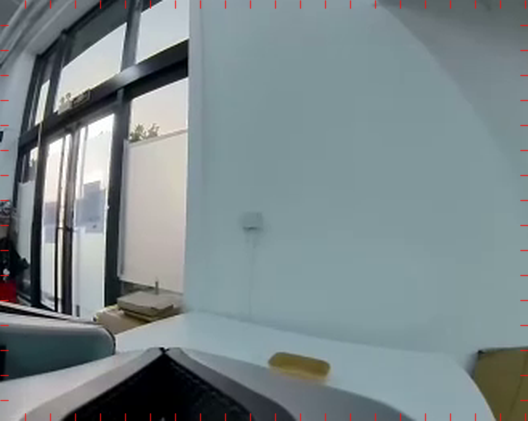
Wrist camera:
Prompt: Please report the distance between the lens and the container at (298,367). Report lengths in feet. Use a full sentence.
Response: Measured from the camera, the container at (298,367) is 2.1 feet away.

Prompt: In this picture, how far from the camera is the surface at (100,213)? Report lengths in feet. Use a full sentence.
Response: The surface at (100,213) appears at a camera distance of 6.1 feet.

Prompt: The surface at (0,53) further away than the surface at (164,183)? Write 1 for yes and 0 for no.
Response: 1

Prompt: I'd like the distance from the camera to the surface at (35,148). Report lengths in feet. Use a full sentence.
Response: Seen from the camera, the surface at (35,148) lies at a depth of 7.9 feet.

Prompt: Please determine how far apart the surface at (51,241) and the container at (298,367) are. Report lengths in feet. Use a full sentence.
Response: The distance from the surface at (51,241) to the container at (298,367) is 9.5 feet.

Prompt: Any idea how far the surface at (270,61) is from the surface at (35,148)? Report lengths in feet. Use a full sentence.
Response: The distance separating the surface at (270,61) and the surface at (35,148) is roughly 11.3 feet.

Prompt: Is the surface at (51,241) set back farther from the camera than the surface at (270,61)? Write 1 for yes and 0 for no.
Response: 1

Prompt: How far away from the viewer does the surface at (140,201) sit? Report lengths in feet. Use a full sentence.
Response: The surface at (140,201) appears at a camera distance of 5.8 feet.

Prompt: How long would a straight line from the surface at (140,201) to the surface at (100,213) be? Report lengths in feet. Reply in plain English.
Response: Straight-line distance, the surface at (140,201) to the surface at (100,213): 1.7 feet.

